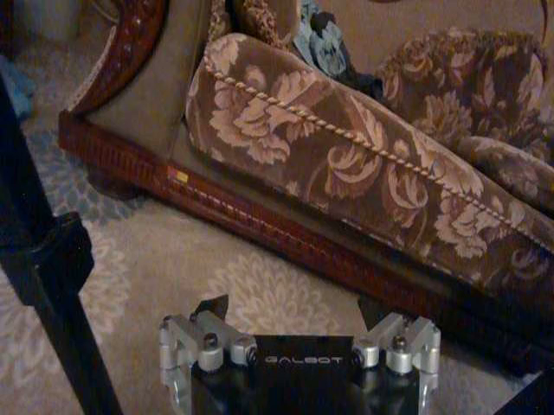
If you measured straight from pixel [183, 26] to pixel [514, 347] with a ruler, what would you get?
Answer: About 1385 mm
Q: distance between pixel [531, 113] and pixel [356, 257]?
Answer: About 1125 mm
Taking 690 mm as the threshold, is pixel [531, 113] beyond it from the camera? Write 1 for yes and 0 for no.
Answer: 1
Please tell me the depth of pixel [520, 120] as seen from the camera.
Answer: About 1315 mm
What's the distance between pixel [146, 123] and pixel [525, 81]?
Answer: About 1578 mm
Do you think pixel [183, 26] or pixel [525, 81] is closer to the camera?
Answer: Pixel [183, 26]
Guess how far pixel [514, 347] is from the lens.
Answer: About 1065 mm
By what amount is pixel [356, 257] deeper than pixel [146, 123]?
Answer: About 187 mm
